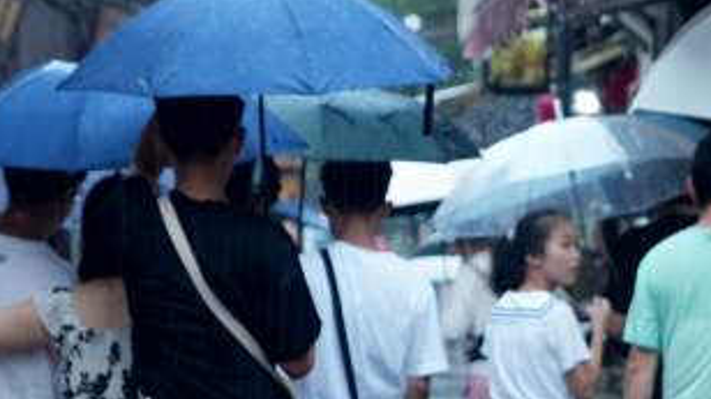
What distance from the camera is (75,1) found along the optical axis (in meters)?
32.9

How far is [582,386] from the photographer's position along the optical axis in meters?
8.91

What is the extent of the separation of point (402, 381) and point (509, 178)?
303cm

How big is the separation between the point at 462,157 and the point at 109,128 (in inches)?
64.2

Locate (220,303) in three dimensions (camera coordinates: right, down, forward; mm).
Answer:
(-326, 252, 6256)

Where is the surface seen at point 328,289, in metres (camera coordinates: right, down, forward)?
(-0.08, 0.27, 7.79)

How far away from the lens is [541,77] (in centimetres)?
2851

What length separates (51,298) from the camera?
6.83 metres

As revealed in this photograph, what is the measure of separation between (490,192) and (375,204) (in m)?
2.97

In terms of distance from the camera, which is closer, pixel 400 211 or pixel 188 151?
pixel 188 151

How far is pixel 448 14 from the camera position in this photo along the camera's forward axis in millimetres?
48973

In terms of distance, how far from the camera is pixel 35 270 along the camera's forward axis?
713cm

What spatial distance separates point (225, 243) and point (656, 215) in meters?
4.68

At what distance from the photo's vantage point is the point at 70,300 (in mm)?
6714

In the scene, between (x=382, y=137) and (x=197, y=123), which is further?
(x=382, y=137)

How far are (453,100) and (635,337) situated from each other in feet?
60.2

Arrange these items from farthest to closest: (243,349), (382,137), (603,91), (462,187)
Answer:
(603,91)
(462,187)
(382,137)
(243,349)

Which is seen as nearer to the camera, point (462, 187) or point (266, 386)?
point (266, 386)

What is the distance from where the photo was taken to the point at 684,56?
404 inches

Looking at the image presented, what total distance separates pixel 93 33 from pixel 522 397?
2596 centimetres

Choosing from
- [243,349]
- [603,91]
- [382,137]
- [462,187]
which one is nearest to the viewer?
[243,349]

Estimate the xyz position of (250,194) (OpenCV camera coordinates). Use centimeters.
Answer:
(-32, -1, 802)

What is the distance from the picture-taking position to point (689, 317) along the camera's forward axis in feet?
26.4
